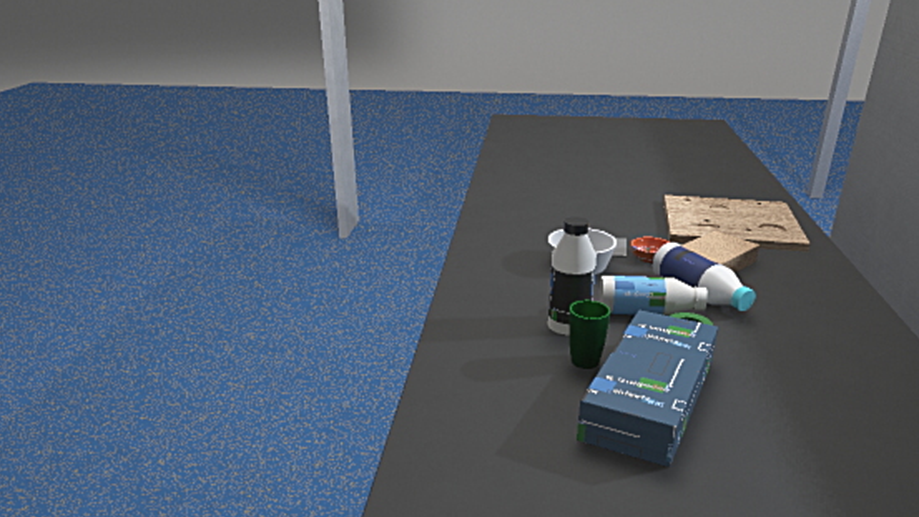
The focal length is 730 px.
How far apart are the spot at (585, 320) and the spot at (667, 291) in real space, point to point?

About 7.1 in.

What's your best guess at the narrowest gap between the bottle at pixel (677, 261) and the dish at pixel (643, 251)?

About 1.2 in.

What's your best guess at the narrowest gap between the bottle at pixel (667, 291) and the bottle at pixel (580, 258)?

About 0.7 in.

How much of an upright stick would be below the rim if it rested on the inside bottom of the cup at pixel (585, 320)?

About 2.6 in.

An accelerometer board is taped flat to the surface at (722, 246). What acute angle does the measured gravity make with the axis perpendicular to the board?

About 0 degrees.

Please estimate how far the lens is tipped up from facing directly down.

About 66 degrees.

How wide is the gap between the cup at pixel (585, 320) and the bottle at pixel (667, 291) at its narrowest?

About 3.5 in.

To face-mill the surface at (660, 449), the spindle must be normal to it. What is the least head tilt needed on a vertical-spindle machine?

About 90 degrees.

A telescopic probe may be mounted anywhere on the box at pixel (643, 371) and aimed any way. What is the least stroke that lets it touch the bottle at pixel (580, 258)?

About 2.5 in.

